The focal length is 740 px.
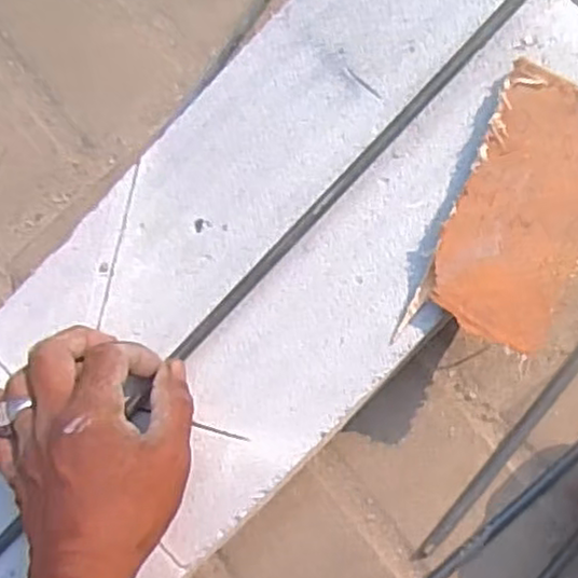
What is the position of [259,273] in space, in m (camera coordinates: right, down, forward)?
(-0.016, -0.009, 0.448)

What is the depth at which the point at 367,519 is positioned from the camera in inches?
20.04

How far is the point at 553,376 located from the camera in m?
0.486

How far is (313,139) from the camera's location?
0.456m

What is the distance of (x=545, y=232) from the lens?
41.4 centimetres

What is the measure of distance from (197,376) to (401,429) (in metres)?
0.147

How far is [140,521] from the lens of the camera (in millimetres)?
388

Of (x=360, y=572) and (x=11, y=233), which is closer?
(x=360, y=572)

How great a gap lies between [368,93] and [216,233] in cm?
12.5

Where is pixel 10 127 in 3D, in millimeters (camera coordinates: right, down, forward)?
(-202, -118, 581)

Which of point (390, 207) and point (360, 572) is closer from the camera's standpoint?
point (390, 207)

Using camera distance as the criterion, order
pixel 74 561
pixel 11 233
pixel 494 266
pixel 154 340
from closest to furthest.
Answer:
pixel 74 561 < pixel 494 266 < pixel 154 340 < pixel 11 233

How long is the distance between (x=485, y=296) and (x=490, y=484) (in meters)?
0.149

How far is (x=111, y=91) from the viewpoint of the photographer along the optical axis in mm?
570

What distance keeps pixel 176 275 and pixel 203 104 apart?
0.106 m

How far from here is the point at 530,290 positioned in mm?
413

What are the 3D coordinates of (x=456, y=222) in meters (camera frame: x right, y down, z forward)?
(0.096, -0.037, 0.417)

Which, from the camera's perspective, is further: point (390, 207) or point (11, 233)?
point (11, 233)

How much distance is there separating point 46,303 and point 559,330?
1.092ft

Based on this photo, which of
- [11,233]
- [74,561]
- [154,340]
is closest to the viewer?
[74,561]

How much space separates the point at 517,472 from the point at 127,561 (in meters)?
0.255

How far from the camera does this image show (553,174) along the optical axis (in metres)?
0.413

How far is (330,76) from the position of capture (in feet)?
1.493
